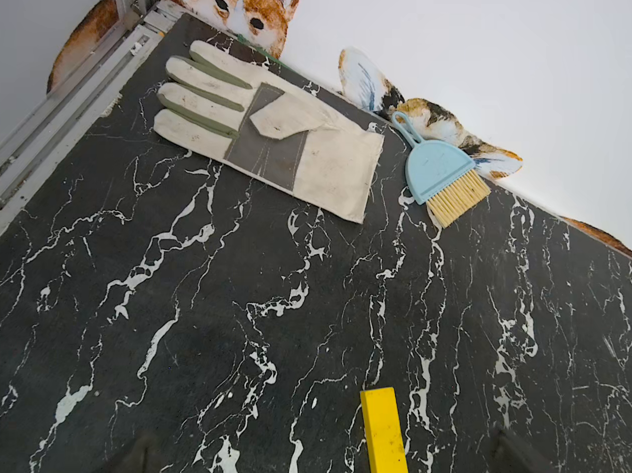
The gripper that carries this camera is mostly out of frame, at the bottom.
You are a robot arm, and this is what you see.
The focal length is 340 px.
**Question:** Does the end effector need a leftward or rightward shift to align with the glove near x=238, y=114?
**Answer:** left

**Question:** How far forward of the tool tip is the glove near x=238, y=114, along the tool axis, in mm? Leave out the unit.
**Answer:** 340

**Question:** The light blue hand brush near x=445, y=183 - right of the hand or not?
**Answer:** Yep

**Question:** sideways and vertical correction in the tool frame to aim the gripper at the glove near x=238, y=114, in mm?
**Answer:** 98 to the left and 53 up

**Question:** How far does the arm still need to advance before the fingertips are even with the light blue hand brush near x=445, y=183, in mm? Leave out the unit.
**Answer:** 369

